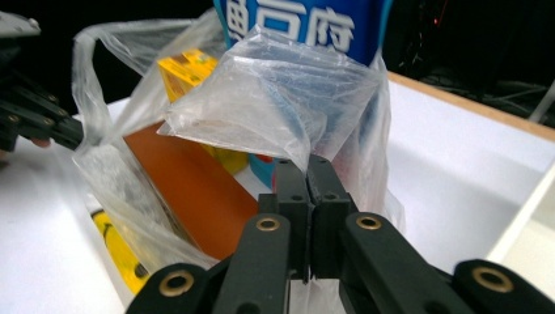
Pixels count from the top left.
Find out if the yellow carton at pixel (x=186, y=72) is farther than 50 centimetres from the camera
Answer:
no
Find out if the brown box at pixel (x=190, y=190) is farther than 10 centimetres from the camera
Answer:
yes
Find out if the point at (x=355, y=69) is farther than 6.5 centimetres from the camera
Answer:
yes
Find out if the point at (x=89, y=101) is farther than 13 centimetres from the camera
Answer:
yes
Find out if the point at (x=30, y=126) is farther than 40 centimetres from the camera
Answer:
no
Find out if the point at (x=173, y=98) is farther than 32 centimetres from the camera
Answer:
no
